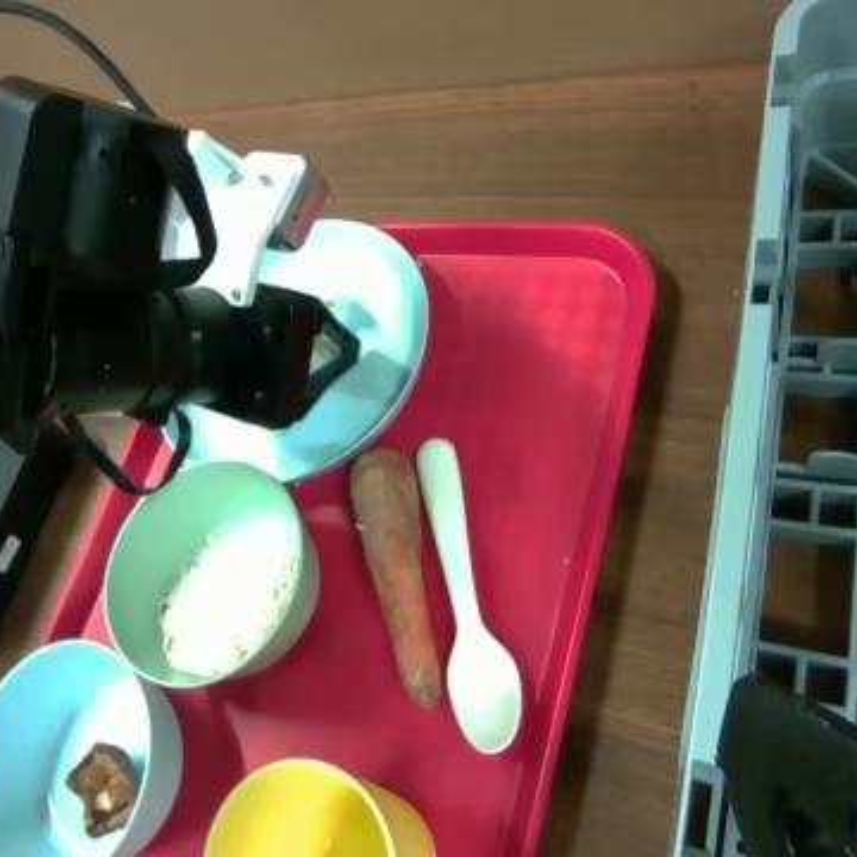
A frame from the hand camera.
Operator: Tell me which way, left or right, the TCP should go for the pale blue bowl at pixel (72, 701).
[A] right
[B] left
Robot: [B]
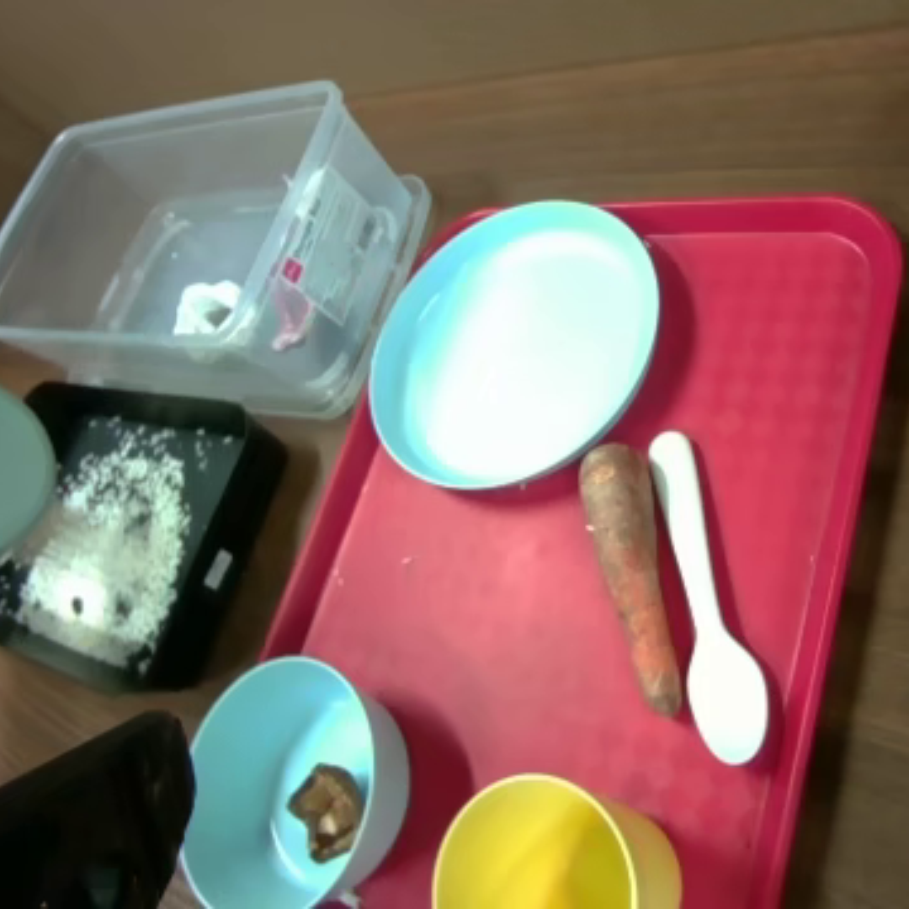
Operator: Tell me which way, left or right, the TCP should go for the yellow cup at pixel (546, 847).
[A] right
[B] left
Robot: [B]
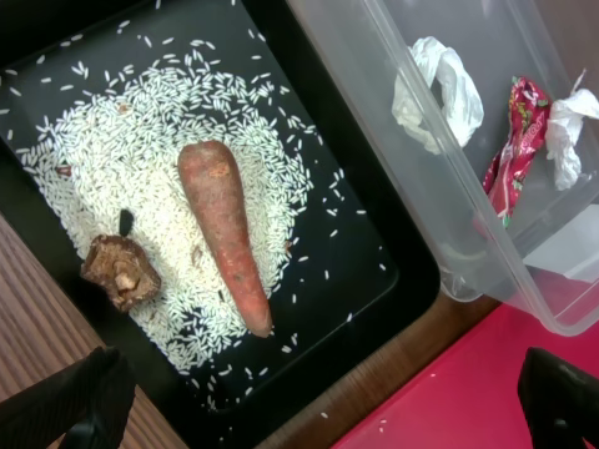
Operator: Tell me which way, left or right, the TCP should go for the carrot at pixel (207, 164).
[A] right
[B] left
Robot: [B]
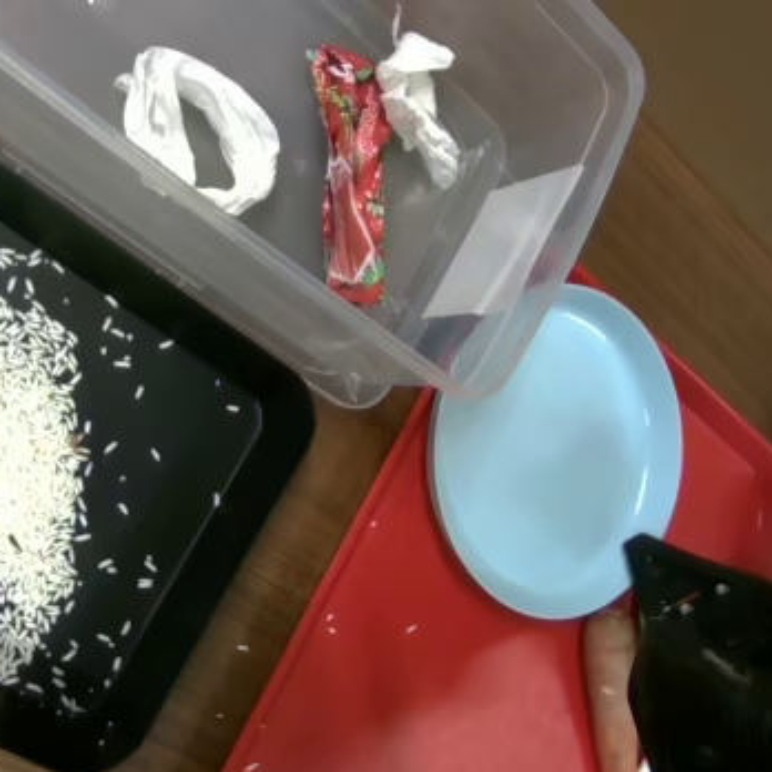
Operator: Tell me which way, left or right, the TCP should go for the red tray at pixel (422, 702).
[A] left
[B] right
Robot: [B]
